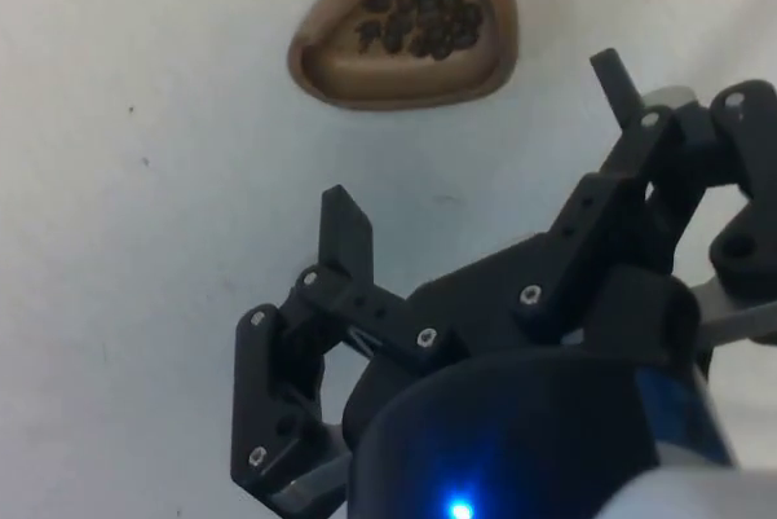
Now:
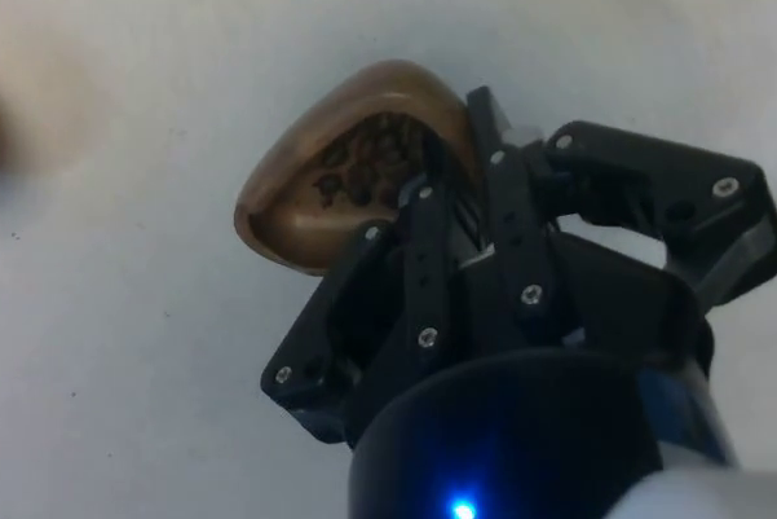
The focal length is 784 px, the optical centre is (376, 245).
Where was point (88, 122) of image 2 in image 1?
out of view
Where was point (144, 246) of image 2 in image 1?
out of view
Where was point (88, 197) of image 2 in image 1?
out of view
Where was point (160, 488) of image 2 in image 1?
[4, 468]
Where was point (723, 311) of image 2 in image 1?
hidden
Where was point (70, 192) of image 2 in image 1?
out of view
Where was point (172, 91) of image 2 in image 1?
out of view
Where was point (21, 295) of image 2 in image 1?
out of view
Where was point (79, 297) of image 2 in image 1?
out of view
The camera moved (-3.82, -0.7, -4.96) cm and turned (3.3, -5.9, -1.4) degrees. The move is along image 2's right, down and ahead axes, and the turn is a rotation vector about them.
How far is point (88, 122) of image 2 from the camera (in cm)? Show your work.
Match in image 1: out of view, so can't triangulate
Depth by eye ≈ 42.0 cm
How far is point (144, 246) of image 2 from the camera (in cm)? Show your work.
Match in image 1: out of view, so can't triangulate
Depth by eye ≈ 46.9 cm
